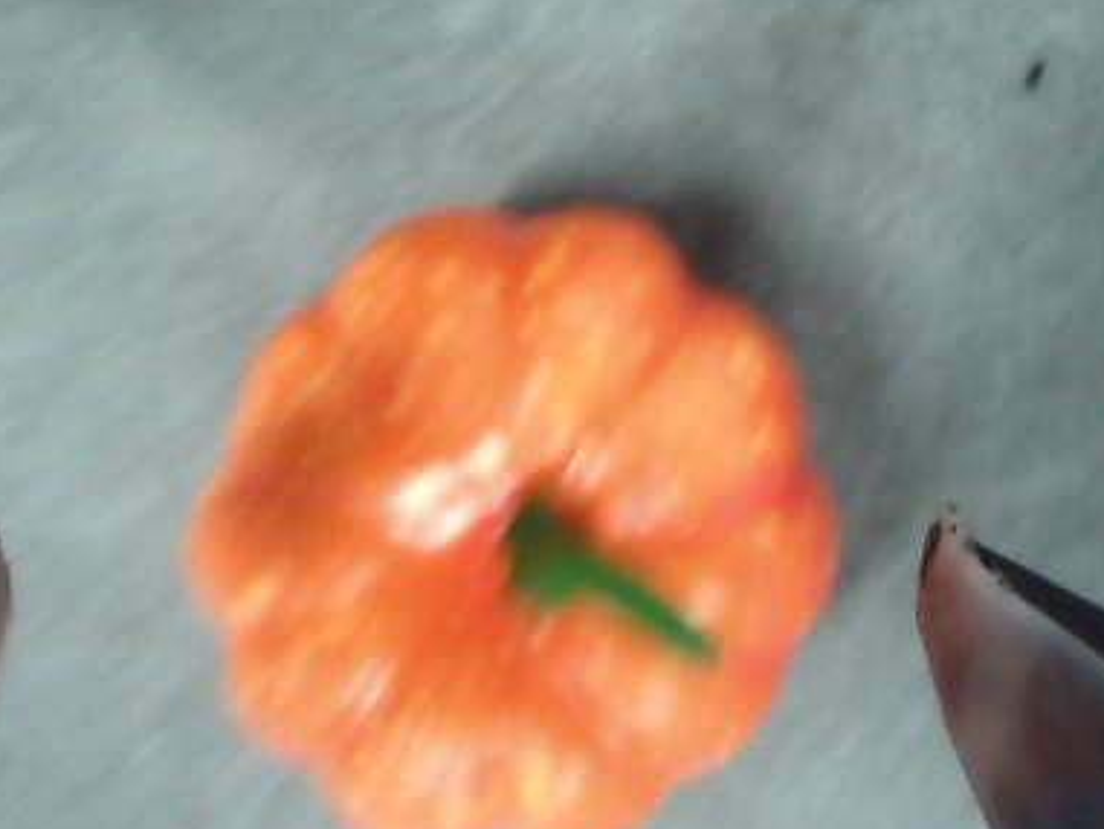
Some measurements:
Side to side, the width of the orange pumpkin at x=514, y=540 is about 77 millimeters.
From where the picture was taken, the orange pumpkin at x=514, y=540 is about 157 millimeters away.
